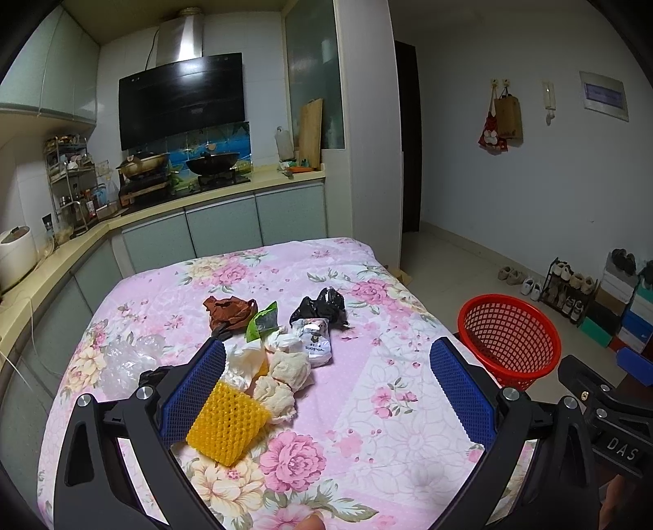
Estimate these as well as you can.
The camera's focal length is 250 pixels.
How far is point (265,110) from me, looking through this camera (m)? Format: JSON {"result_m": 1.46}
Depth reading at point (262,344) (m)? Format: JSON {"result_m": 0.29}
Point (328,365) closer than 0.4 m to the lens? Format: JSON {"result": true}
